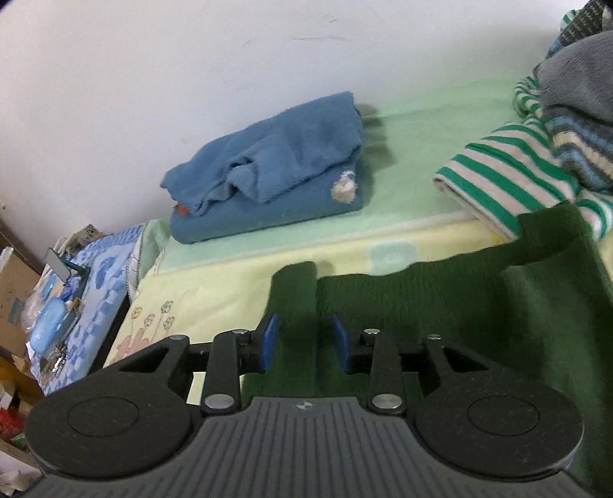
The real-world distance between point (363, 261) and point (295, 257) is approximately 57 millimetres.
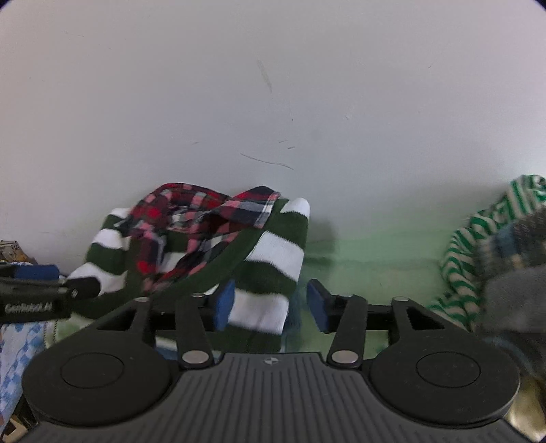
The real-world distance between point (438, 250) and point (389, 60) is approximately 242 millimetres.
